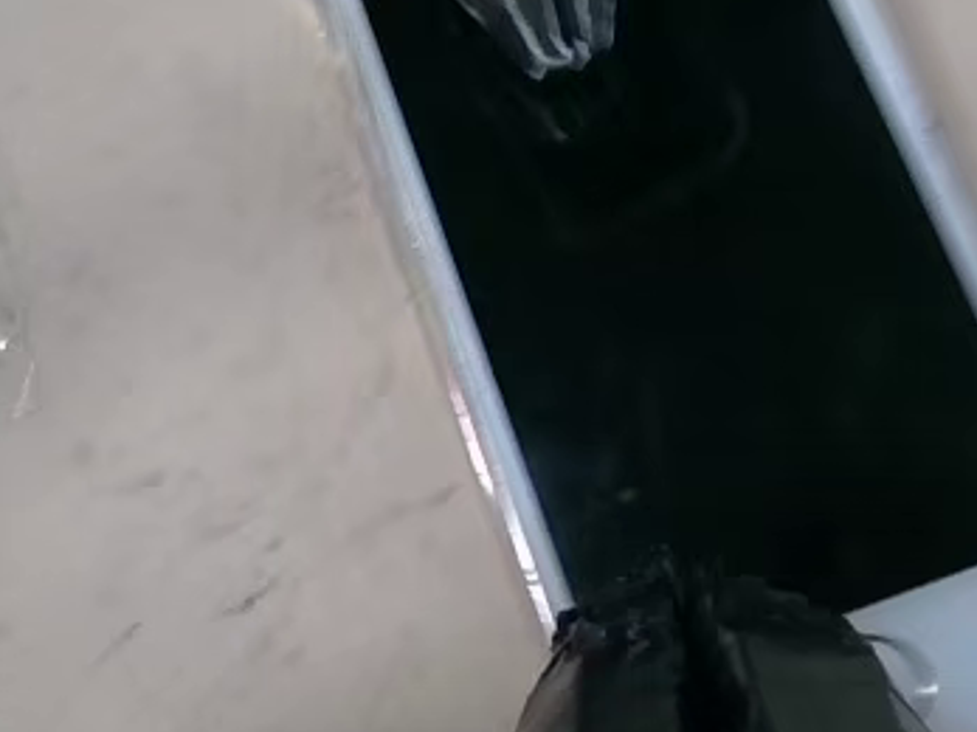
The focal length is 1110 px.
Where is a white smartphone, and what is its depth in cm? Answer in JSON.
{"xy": [781, 305], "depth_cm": 11.9}
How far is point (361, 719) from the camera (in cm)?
11.8
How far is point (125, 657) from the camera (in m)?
0.122
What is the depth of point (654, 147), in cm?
12.3
